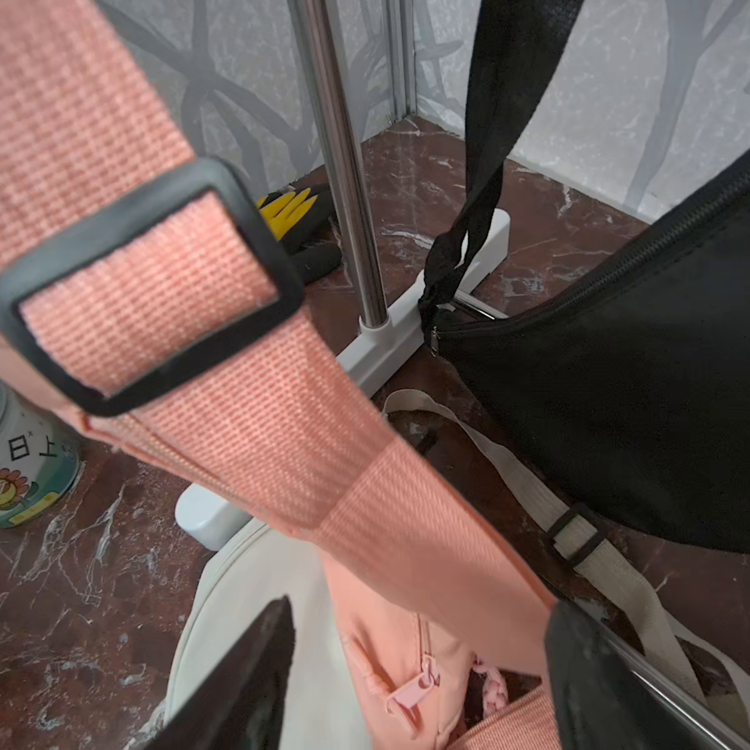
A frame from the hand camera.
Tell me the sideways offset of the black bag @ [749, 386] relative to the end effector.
12.7 cm right
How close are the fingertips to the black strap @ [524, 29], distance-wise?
about 18.7 cm
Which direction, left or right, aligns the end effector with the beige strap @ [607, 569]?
right
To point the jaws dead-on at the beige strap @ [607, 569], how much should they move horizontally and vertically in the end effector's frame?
13.0 cm right, then 15.2 cm down
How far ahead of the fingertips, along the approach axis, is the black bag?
about 8.2 cm
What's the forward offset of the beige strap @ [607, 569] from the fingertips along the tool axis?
about 14.3 cm
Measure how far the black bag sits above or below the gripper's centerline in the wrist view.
1.3 cm up
